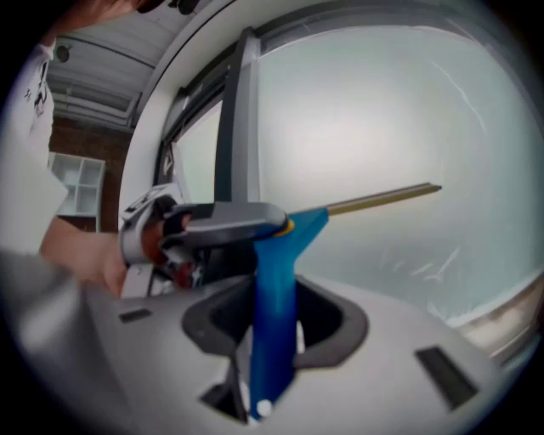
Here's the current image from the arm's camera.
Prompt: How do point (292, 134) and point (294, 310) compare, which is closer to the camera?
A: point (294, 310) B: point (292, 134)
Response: A

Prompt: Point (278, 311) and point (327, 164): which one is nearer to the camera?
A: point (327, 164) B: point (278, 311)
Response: B

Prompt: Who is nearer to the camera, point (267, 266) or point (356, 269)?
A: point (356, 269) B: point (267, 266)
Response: B

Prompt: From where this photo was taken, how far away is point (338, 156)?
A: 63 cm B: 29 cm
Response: B

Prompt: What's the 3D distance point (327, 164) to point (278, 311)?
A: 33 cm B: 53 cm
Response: A

